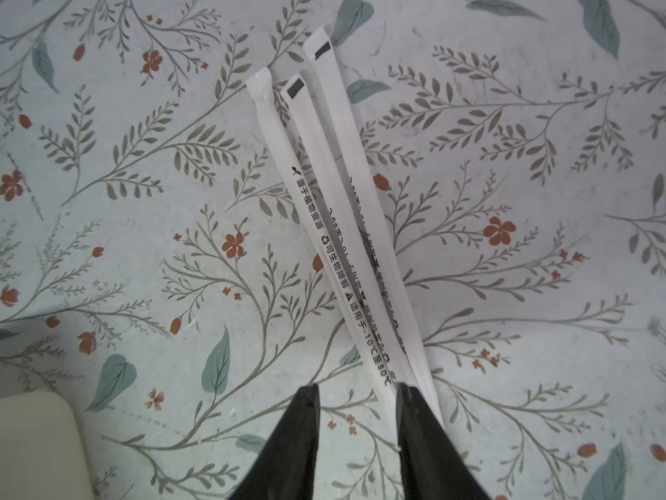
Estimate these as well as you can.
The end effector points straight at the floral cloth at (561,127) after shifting 10.3 cm to the right and 7.4 cm up.
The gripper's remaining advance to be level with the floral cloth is 9.1 cm.
